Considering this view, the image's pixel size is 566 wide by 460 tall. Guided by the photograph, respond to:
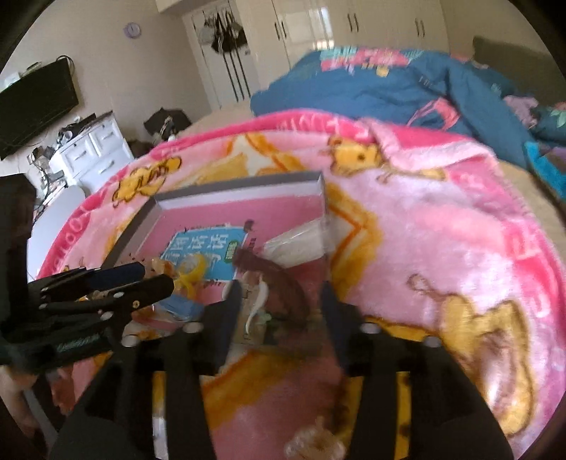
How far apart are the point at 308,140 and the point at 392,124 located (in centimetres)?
17.9

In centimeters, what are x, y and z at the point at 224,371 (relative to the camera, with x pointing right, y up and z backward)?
(-5.0, -12.1, -15.7)

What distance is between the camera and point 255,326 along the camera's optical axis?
15.7 cm

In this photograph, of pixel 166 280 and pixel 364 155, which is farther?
pixel 364 155

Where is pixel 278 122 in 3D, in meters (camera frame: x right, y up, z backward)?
(-0.006, 0.254, -0.457)

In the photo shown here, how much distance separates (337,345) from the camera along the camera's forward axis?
0.251ft

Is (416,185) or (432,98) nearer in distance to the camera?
(416,185)

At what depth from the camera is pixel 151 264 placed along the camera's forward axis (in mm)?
237

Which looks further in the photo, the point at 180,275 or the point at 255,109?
the point at 255,109

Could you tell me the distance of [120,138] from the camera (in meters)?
1.160

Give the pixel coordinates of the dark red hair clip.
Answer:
(279, 276)

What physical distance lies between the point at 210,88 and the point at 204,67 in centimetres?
39.2

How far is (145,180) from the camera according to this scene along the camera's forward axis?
49.6 centimetres

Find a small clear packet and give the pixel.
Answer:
(315, 442)

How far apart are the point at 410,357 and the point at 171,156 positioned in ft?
2.134

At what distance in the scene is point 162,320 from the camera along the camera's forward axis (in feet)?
0.619

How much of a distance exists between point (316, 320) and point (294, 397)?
68mm

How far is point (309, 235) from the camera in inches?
7.84

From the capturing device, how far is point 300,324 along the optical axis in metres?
0.162
